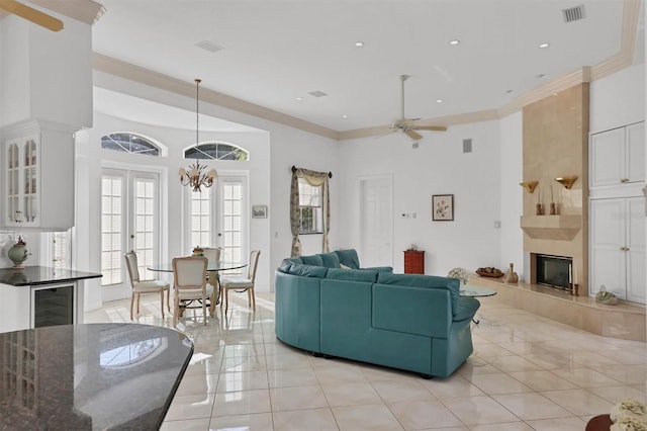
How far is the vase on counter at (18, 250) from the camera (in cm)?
417.6
